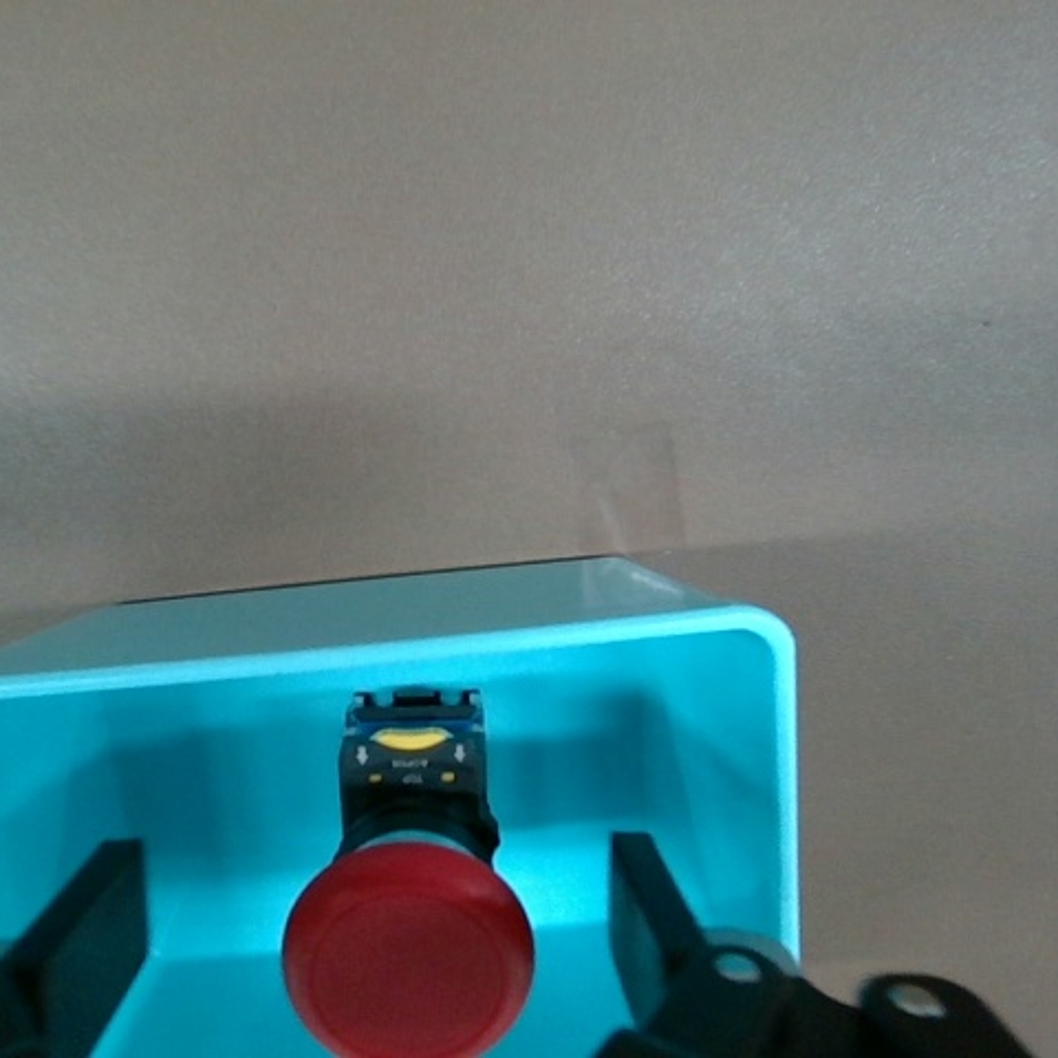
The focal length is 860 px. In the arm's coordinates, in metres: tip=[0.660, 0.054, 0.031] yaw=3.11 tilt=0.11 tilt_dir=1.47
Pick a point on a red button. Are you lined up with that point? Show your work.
Red button: at (411, 948)
Where the gripper would land: (380, 861)
Offset right in the picture ~ 0.008 m
Offset up in the picture ~ 0.011 m (measured parallel to the ground, though from here the point appears below the landing spot)
Picture right, in the arm's axes = (cos(yaw), sin(yaw)) = (cos(3.11), sin(3.11)) = (-1.000, 0.032)
Picture up, in the arm's axes = (-sin(yaw), cos(yaw)) = (-0.032, -1.000)
Move = offset right * picture right + offset up * picture up = 0.008 * (-1.000, 0.032) + 0.011 * (-0.032, -1.000) = (-0.008, -0.011) m
New position = tip + move = (0.660, 0.054) + (-0.008, -0.011) = (0.652, 0.043) m
Distance to move = sqrt((-0.008)**2 + (-0.011)**2) = 0.014 m
Lined up (within 0.02 m)? 0.014 < 0.02, so yes
